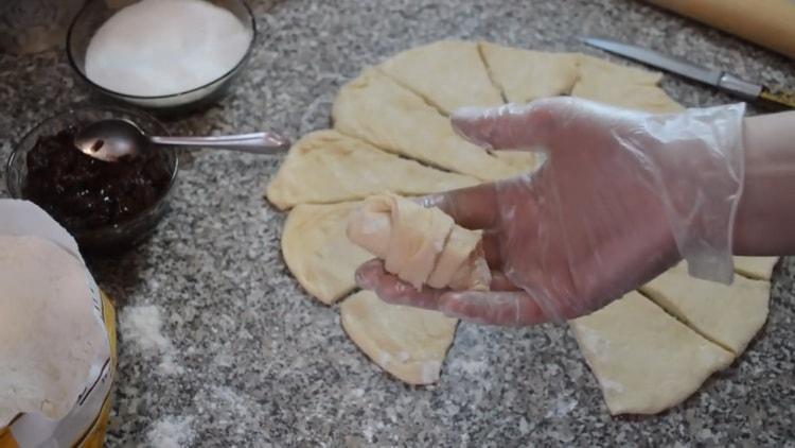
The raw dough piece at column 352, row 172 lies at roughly 0.86 meters from the camera.
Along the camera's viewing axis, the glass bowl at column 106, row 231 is 0.78 meters out.
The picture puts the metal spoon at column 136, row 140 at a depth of 0.81 meters.
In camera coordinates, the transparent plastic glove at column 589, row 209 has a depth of 0.72 meters.
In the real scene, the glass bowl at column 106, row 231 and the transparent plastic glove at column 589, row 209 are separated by 0.28 meters, point to point.
